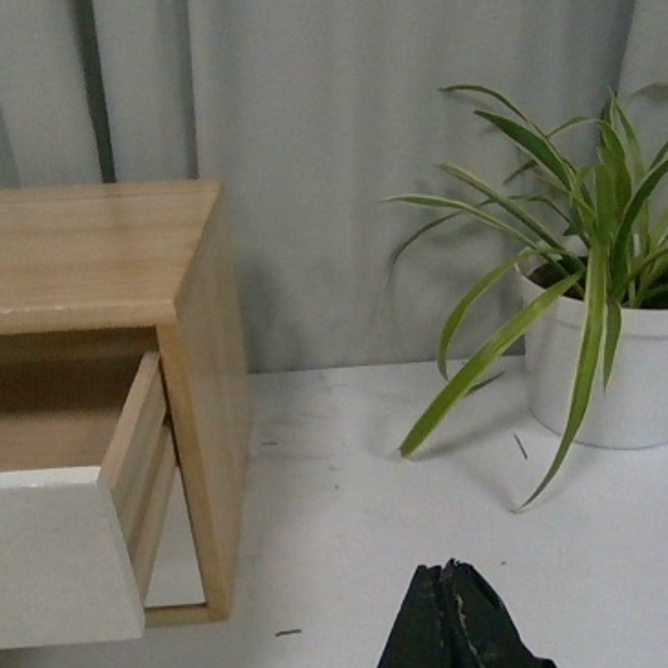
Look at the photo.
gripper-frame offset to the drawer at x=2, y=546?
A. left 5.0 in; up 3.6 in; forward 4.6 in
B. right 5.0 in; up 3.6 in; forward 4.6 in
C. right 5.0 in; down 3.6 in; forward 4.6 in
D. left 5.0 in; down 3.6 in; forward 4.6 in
D
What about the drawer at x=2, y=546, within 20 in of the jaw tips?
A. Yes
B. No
A
